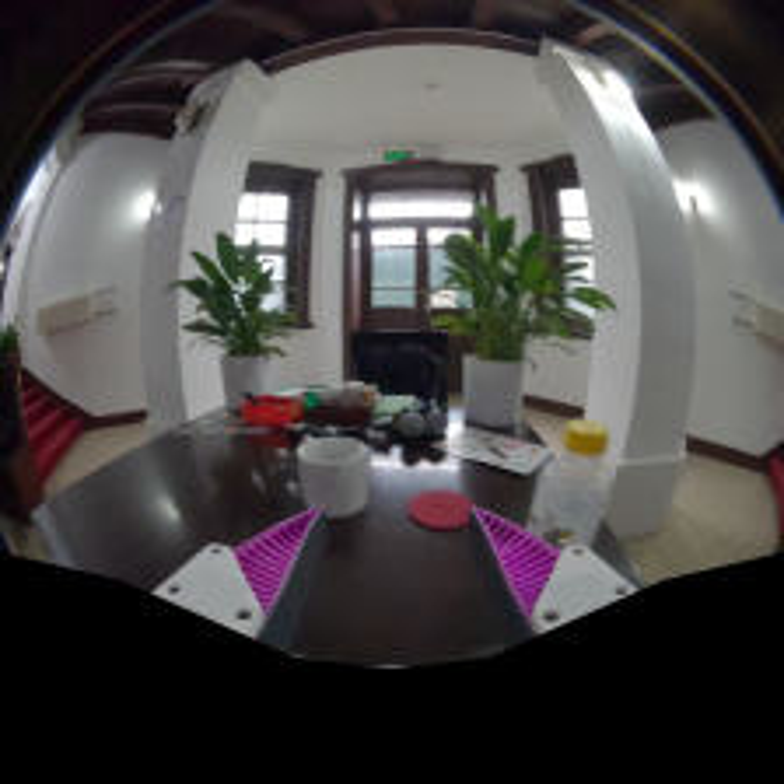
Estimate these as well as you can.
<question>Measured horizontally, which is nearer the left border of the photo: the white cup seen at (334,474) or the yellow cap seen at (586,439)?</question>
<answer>the white cup</answer>
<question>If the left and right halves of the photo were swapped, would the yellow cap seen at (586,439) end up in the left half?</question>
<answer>yes</answer>
